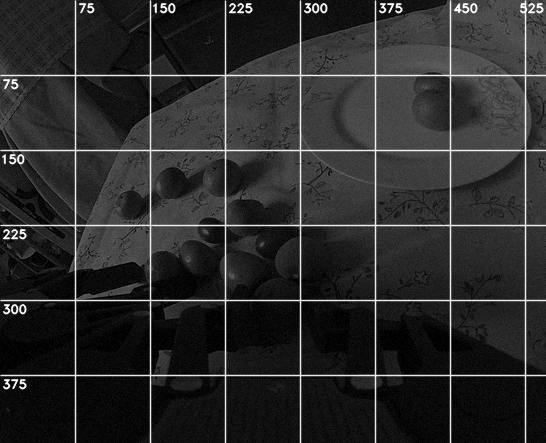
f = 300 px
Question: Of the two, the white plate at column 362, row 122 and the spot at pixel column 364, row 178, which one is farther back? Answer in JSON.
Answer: {"result": "white plate at column 362, row 122"}

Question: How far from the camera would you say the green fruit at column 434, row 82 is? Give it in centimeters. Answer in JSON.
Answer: {"result_cm": 20.3}

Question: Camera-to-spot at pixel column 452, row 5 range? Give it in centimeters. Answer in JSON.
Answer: {"result_cm": 27.8}

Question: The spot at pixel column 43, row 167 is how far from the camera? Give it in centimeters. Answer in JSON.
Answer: {"result_cm": 53.7}

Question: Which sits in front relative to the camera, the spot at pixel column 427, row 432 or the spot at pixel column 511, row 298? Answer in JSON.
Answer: {"result": "spot at pixel column 427, row 432"}

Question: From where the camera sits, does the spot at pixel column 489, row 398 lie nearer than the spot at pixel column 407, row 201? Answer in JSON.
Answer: {"result": true}

